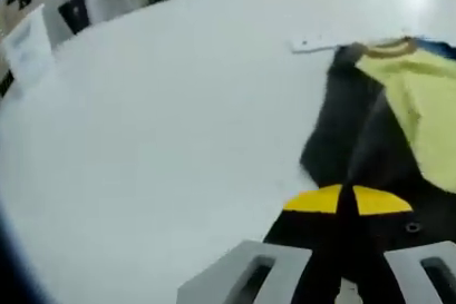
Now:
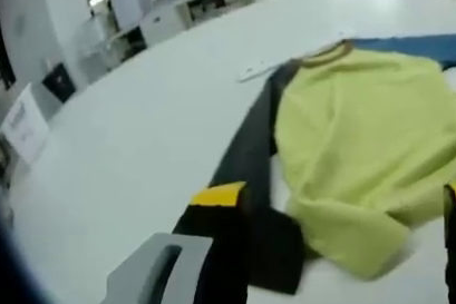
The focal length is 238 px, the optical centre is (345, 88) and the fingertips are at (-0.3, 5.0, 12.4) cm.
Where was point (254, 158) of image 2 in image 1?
[332, 141]
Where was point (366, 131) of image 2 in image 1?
[443, 138]
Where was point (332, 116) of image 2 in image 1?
[412, 114]
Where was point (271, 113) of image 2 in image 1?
[342, 95]
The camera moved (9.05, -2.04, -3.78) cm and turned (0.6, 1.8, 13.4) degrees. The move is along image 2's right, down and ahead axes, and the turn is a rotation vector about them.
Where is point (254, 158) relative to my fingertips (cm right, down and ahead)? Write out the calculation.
Match in image 1: (332, 141)
Lens distortion: too large to triangulate
Depth ≈ 26.9 cm
Right of the camera ≈ -11.2 cm
Down from the camera ≈ 8.7 cm
From the fingertips = (right, down, depth) - fingertips = (-11.2, 8.7, 26.9) - (-0.3, 5.0, 12.4) = (-10.9, 3.7, 14.5) cm
If I closed now, would that point be between the fingertips? no
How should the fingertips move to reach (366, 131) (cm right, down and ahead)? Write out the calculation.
Match in image 1: (443, 138)
Lens distortion: too large to triangulate
Depth ≈ 29.9 cm
Right of the camera ≈ 2.6 cm
Down from the camera ≈ 5.6 cm
From the fingertips = (right, down, depth) - fingertips = (2.6, 5.6, 29.9) - (-0.3, 5.0, 12.4) = (2.9, 0.6, 17.5) cm
If I closed now, would that point be between the fingertips? no
